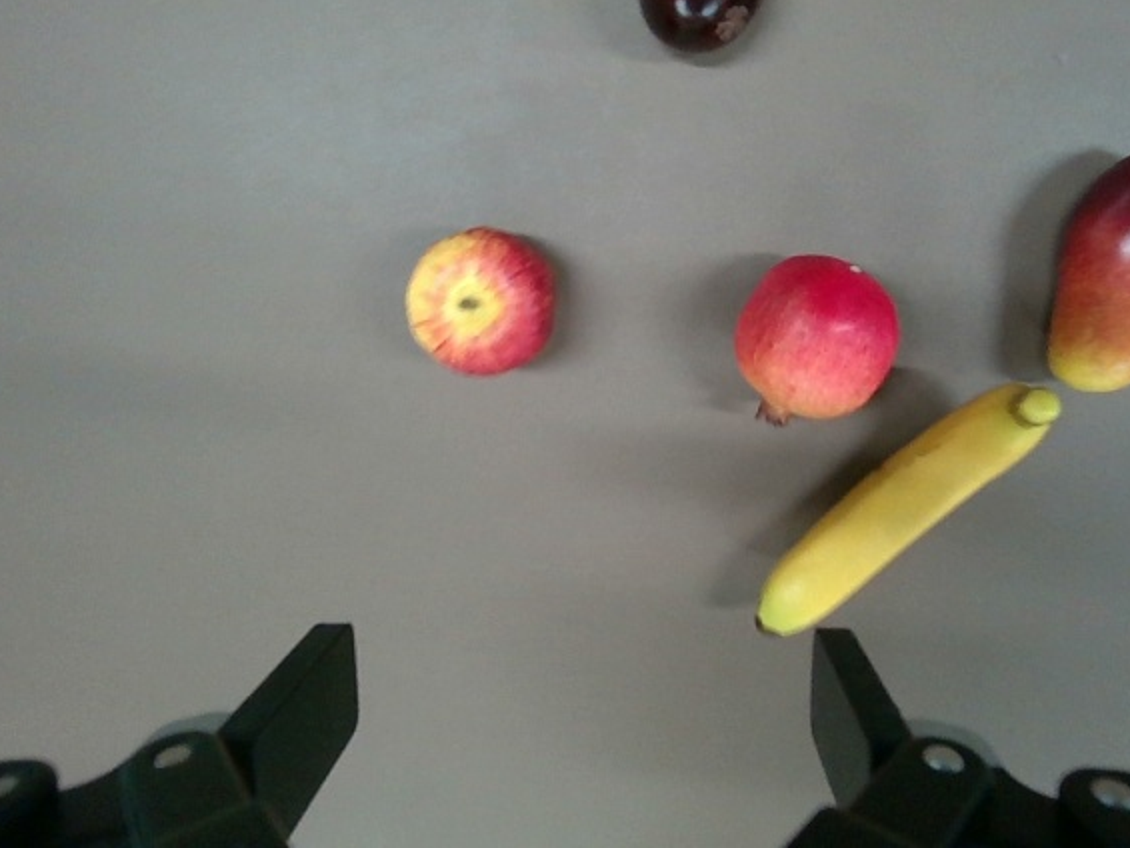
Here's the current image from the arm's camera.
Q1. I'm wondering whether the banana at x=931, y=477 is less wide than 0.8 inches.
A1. No

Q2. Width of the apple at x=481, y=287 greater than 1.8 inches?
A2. Yes

